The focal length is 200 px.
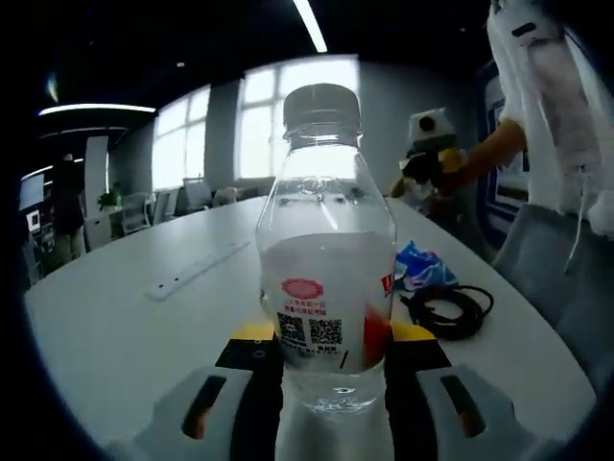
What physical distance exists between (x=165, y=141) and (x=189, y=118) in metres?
0.776

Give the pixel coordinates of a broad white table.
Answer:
(125,327)

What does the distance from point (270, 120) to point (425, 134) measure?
8.933 ft

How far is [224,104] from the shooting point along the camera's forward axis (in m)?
2.309

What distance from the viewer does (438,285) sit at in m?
0.262

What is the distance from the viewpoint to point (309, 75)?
2.097 meters

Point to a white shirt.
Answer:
(547, 106)

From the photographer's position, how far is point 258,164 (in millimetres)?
2590

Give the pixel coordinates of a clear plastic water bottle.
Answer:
[325, 258]

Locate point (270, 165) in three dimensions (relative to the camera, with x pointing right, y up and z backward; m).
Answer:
(-0.783, 0.969, -2.571)

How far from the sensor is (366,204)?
0.068 metres

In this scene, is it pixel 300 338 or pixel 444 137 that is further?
pixel 444 137

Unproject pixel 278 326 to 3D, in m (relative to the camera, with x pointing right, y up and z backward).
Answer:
(-0.021, -0.037, -0.078)

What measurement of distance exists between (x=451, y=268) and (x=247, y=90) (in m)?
3.288

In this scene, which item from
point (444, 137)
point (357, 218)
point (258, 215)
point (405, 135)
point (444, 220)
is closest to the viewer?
point (357, 218)

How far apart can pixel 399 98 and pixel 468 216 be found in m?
1.670

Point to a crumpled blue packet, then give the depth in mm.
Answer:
(422, 267), 302 mm

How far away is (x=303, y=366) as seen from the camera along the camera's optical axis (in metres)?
0.078

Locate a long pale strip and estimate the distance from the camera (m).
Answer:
[197,271], 0.319 m

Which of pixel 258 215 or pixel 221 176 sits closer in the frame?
pixel 258 215

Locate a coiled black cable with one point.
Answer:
(446, 308)

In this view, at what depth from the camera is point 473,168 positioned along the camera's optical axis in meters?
0.273

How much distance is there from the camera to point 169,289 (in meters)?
0.247
